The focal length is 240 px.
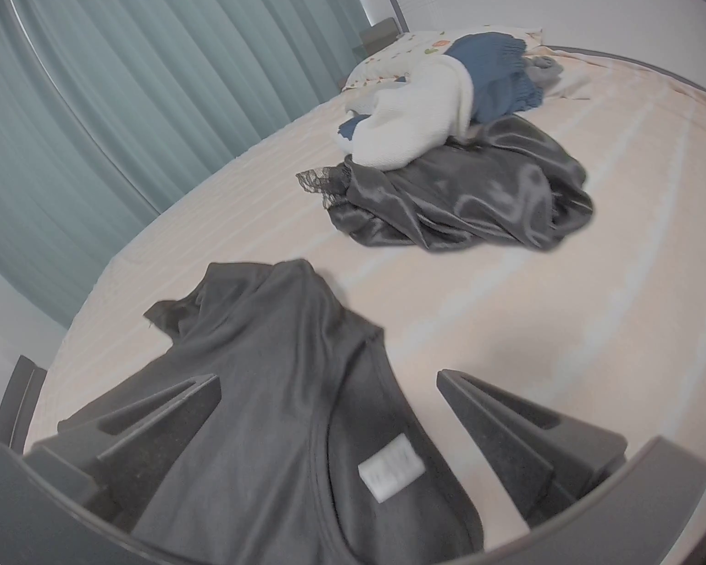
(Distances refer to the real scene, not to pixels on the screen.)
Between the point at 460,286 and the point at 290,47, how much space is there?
151.2 centimetres

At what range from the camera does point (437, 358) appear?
14.3 cm

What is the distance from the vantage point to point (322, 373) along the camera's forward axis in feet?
0.49

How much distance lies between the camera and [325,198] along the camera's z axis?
244 mm

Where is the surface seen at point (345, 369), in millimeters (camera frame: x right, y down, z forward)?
(-4, 55, 148)

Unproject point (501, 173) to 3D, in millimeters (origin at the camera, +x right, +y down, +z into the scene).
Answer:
(117, -80, 158)

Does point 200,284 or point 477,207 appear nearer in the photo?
point 477,207

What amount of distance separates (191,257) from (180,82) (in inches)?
46.97

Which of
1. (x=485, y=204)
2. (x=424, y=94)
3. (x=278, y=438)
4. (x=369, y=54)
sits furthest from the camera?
(x=369, y=54)

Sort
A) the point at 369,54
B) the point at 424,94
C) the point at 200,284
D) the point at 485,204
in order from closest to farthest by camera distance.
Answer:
the point at 485,204 → the point at 424,94 → the point at 200,284 → the point at 369,54

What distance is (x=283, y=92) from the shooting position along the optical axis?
1.04 metres

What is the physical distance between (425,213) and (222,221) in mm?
412

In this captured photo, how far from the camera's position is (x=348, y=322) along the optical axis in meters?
0.17

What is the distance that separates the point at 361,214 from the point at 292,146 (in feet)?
1.66

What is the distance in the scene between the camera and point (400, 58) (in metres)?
0.54

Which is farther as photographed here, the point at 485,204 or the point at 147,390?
the point at 147,390

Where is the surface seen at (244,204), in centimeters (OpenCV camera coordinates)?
(-22.1, -15.9, 43.6)

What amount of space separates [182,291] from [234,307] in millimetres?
182

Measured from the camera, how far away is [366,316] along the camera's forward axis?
0.589 ft

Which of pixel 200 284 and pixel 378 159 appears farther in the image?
pixel 200 284

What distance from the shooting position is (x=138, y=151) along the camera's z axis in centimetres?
87.0

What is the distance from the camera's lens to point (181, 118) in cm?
88.5

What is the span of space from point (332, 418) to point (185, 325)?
213 mm
